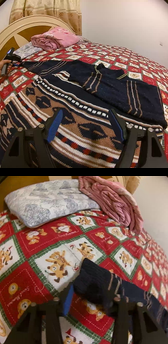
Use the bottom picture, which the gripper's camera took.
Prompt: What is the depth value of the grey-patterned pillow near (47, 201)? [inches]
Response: about 6.4 inches

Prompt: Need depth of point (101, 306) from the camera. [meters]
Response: about 0.113 meters

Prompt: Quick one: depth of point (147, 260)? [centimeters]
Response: about 26.8 centimeters

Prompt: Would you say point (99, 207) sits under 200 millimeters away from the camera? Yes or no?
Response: no

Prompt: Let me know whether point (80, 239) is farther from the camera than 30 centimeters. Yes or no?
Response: no

